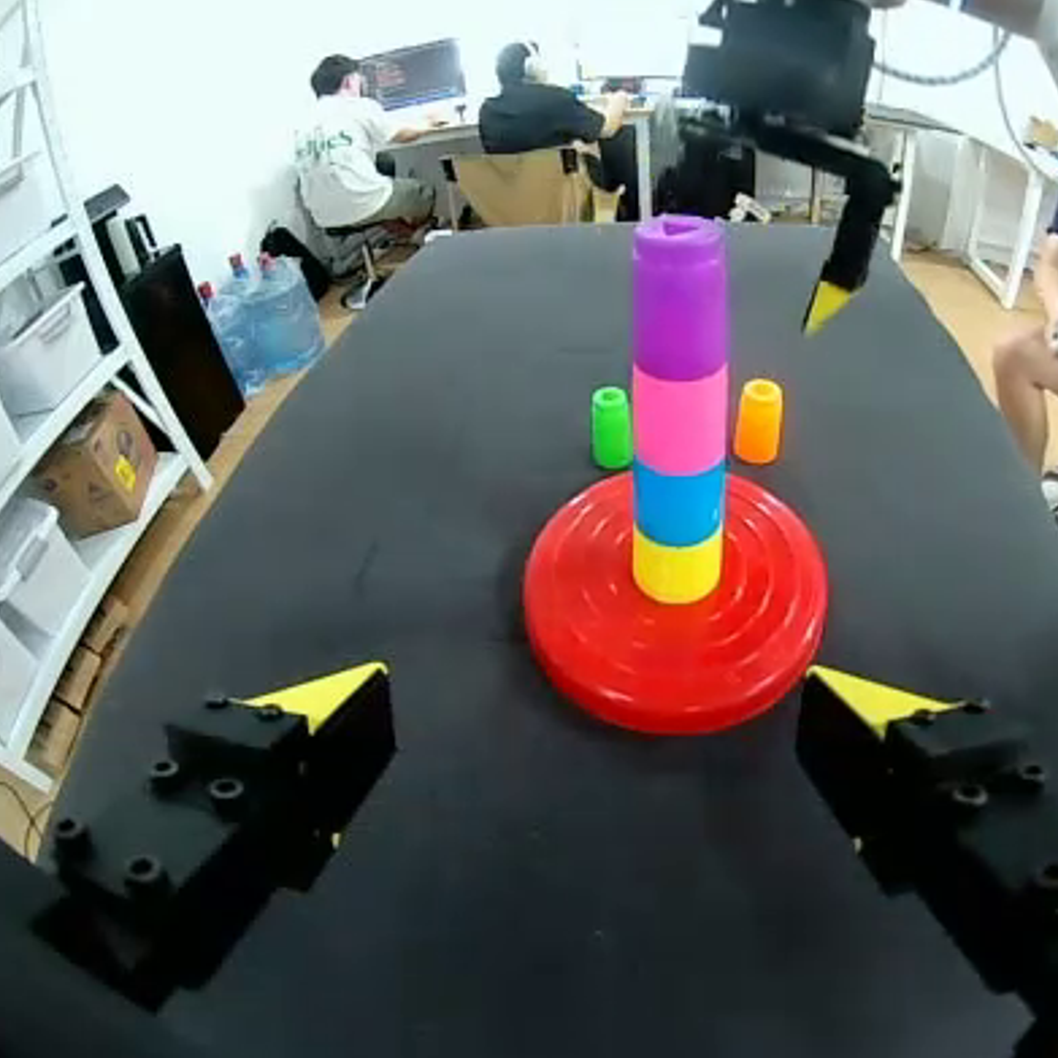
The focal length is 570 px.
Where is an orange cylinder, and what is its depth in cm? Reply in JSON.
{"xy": [764, 401], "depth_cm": 36.2}
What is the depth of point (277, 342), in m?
1.821
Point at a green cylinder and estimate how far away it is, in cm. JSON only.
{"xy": [612, 428], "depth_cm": 38.4}
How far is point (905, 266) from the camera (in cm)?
241.6
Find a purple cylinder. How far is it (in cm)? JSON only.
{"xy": [680, 250], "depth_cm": 17.9}
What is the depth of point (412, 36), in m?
2.209
